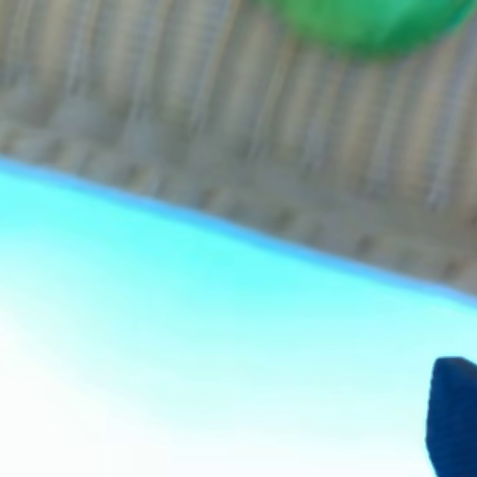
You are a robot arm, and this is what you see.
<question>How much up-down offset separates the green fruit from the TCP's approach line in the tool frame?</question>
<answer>6.4 cm up.</answer>
